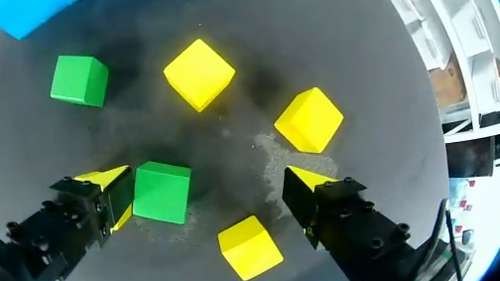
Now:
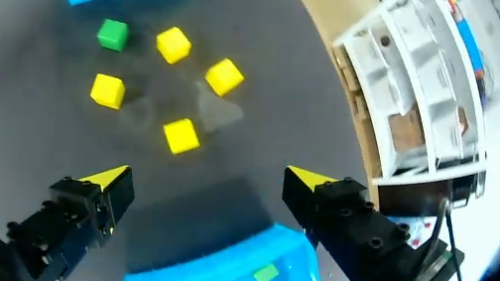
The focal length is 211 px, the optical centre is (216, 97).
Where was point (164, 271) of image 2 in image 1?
out of view
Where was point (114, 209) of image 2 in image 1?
on the gripper
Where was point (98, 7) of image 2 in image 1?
[57, 28]
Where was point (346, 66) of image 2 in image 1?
hidden
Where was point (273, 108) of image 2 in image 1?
[378, 141]
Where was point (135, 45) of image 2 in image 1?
[128, 85]
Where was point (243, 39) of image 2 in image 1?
[318, 29]
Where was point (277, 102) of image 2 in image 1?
[382, 130]
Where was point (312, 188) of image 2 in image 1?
on the gripper
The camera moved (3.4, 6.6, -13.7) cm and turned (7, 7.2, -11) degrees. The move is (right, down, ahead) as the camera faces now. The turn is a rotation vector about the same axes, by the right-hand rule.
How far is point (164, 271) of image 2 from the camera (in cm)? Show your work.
Match in image 1: out of view, so can't triangulate
Estimated depth ≈ 18.4 cm
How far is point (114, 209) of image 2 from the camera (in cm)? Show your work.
Match in image 1: it moves with the camera, so can't triangulate
Estimated depth ≈ 7.4 cm
